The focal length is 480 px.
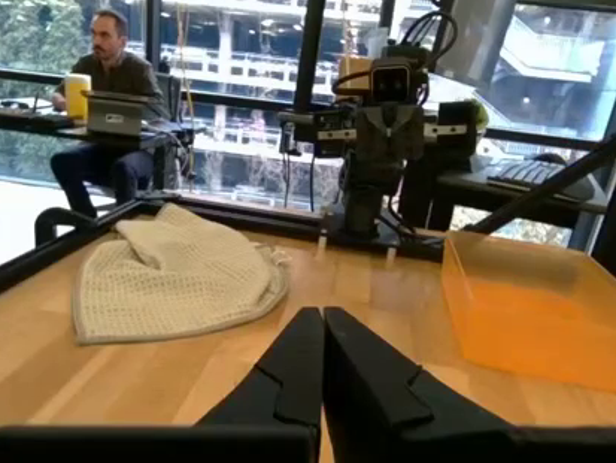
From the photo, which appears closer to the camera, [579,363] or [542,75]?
[579,363]

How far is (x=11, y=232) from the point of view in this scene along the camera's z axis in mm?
3038

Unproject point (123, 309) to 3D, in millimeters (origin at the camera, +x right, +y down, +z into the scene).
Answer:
(-186, 79, 471)

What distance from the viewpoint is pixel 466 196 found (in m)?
1.11

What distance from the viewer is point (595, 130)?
10.085ft

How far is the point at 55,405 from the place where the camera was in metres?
0.34

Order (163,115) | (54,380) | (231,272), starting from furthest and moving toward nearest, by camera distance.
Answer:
(163,115), (231,272), (54,380)

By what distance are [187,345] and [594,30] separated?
3325mm

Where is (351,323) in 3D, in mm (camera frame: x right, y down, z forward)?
(8, 18, 95)

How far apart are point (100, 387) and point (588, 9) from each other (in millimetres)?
3434

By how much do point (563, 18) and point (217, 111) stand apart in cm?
218.4

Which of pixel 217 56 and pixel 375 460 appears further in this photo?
pixel 217 56

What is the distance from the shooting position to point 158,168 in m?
2.44

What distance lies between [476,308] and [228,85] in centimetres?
306.9

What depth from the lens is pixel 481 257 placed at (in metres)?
0.71

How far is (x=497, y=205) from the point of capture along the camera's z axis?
1.09 m

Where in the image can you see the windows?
(169,66)

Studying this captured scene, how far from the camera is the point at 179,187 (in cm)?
275.1
